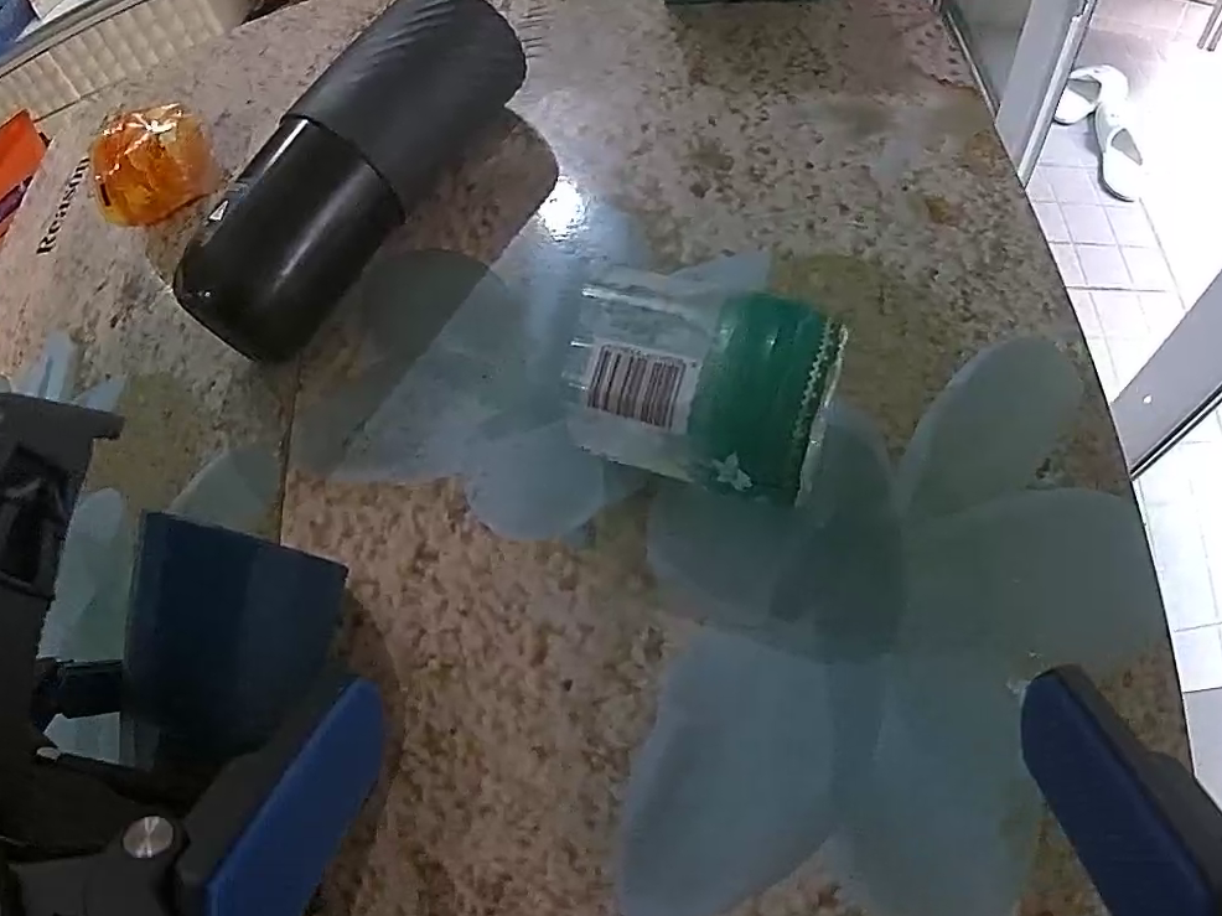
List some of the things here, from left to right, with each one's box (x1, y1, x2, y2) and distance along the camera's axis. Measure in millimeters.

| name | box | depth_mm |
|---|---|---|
| orange plastic package | [89, 104, 218, 226] | 296 |
| clear plastic jar | [564, 269, 846, 503] | 212 |
| white slipper | [1055, 66, 1128, 125] | 1327 |
| white slipper | [1093, 103, 1145, 202] | 1251 |

